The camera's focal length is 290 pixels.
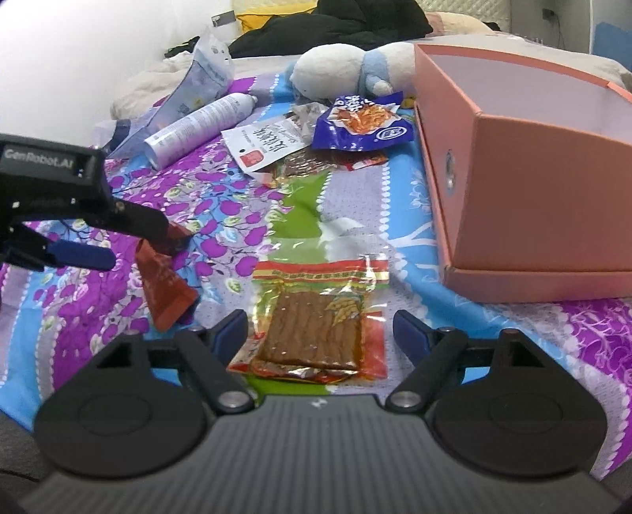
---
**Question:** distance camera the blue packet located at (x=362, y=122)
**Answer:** It's about 12.9 inches away.

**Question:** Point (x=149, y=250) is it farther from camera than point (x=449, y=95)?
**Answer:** yes

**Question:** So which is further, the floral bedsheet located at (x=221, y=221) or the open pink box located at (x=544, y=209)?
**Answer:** The floral bedsheet is farther.

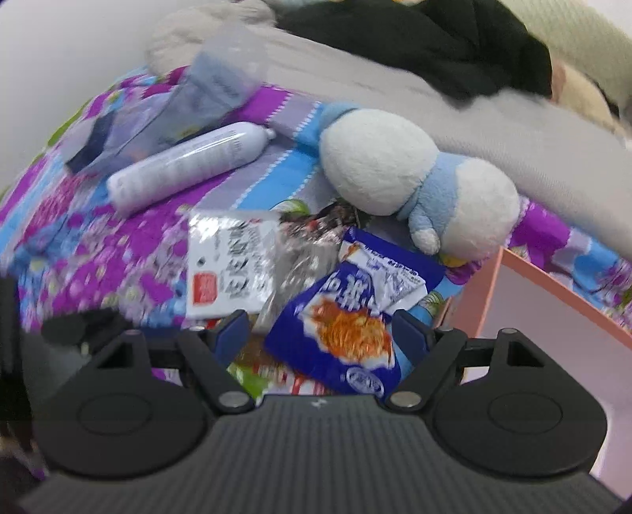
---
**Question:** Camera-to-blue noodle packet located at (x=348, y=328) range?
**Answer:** 8.8 inches.

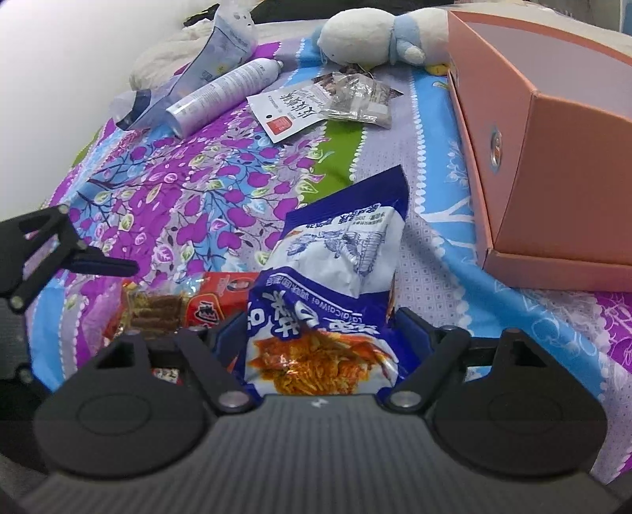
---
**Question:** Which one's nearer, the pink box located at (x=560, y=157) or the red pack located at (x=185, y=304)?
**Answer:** It's the pink box.

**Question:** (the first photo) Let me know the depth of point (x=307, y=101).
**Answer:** The camera is 19.0 inches from point (x=307, y=101).

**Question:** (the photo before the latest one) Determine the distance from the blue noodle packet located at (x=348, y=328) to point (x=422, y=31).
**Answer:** The distance is about 22.8 inches.

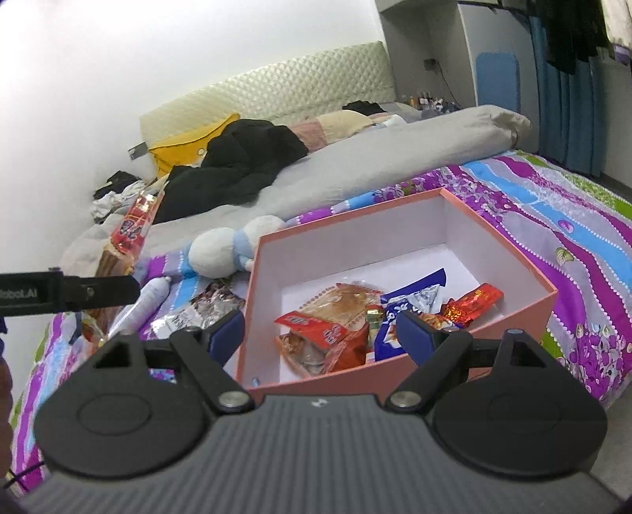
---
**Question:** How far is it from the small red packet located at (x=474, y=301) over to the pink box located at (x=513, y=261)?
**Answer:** My estimate is 3.6 inches.

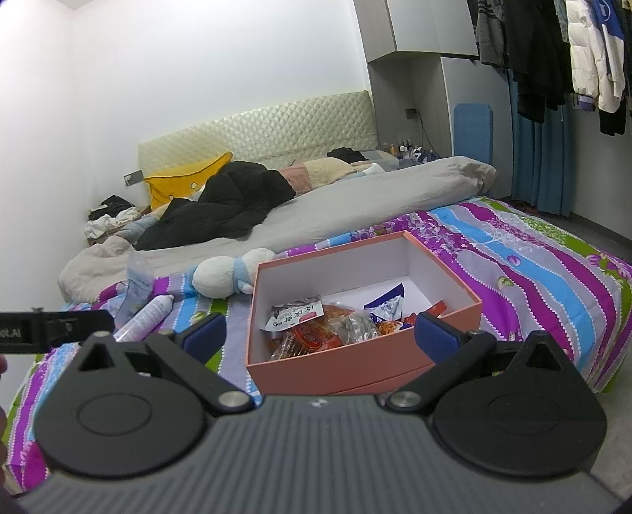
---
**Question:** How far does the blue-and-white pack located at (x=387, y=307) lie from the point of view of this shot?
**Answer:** The depth is 21.0 inches.

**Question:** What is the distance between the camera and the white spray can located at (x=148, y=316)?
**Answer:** Maybe 25.2 inches.

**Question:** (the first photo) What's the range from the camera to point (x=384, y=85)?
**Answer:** It's about 15.4 inches away.

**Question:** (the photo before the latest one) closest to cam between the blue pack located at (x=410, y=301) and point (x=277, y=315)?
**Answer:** I'd say the blue pack located at (x=410, y=301).

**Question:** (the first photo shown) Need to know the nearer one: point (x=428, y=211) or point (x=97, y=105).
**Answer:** The nearer one is point (x=428, y=211).

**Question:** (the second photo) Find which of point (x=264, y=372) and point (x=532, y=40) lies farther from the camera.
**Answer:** Looks like point (x=532, y=40).

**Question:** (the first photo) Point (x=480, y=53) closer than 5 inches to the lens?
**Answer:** no

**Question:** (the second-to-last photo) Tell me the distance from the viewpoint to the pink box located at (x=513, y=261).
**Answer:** 12.1 inches or so.

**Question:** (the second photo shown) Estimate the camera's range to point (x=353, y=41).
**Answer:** 19.6 inches, roughly.

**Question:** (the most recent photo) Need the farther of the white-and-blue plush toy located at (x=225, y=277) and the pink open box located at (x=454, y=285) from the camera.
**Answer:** The white-and-blue plush toy is further.

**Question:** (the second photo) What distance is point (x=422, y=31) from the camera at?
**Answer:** About 17.9 inches from the camera.

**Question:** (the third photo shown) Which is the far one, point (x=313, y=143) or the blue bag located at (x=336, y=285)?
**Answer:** Point (x=313, y=143), by depth.

